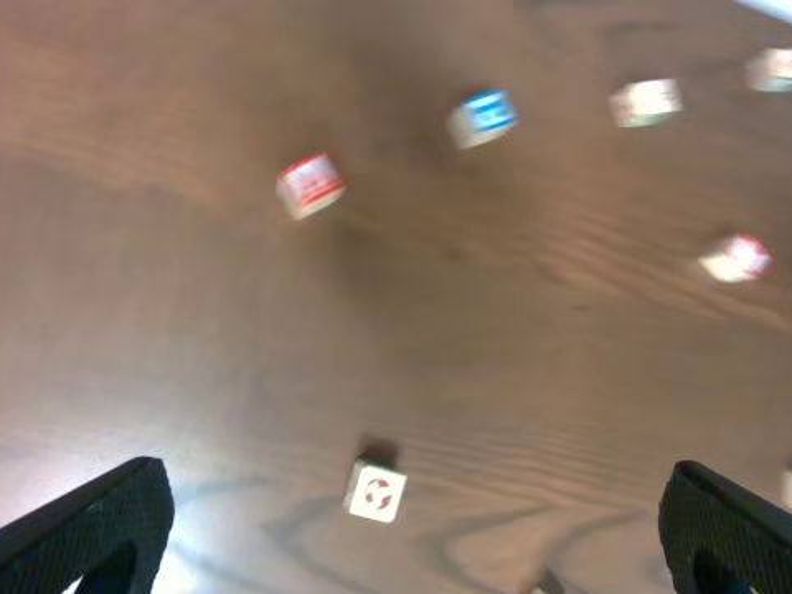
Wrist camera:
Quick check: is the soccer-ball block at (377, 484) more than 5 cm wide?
No
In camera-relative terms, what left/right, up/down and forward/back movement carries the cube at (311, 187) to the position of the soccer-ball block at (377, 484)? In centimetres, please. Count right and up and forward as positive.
(+4.7, -20.1, -1.5)
